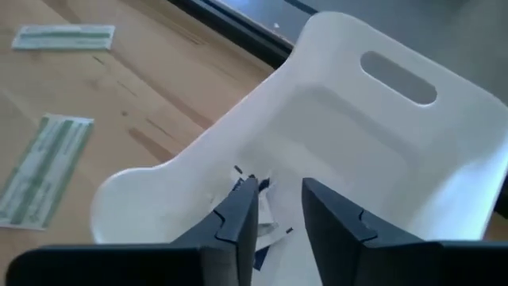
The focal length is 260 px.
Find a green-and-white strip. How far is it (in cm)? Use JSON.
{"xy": [36, 183], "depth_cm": 18.4}
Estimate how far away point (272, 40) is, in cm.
25.7
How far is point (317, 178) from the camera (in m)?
0.199
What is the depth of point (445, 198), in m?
0.155
